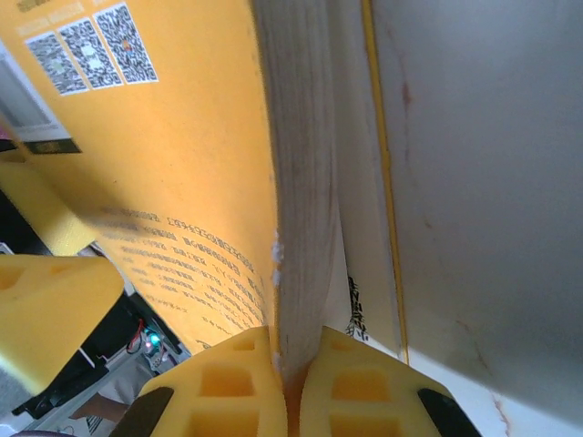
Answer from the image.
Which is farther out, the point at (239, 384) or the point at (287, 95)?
The point at (239, 384)

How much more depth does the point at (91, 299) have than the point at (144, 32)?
43 millimeters

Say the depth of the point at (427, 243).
66 millimeters

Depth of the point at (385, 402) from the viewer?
60 millimeters

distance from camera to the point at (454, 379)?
85 millimeters

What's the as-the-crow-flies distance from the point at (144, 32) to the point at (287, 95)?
39 millimeters

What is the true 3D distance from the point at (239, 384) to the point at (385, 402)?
29 millimeters

